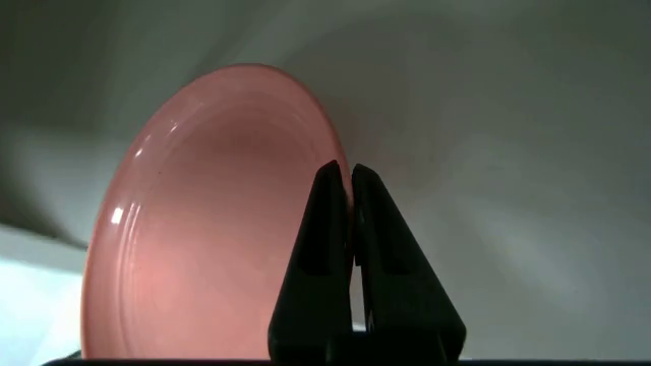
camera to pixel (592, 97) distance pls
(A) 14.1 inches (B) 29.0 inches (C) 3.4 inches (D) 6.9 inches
(D) 6.9 inches

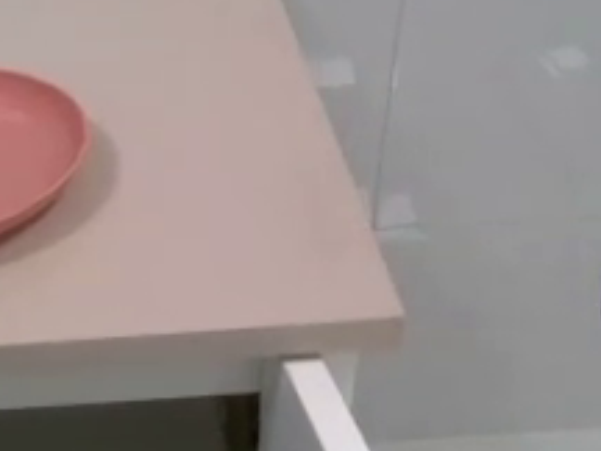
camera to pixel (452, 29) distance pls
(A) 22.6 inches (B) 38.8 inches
(B) 38.8 inches

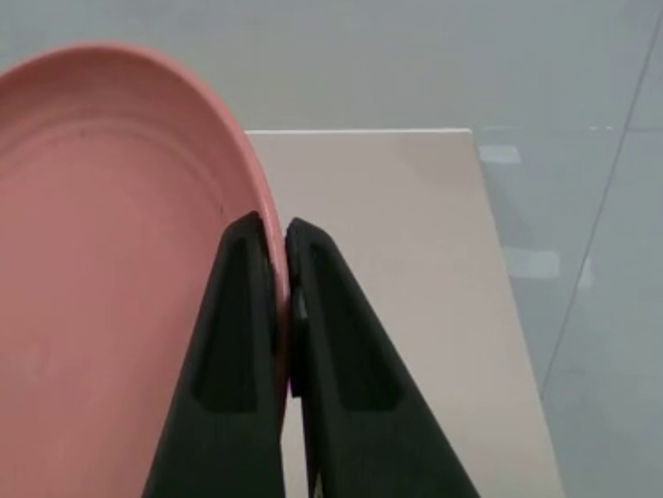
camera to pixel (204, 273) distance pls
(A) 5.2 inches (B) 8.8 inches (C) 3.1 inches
(A) 5.2 inches

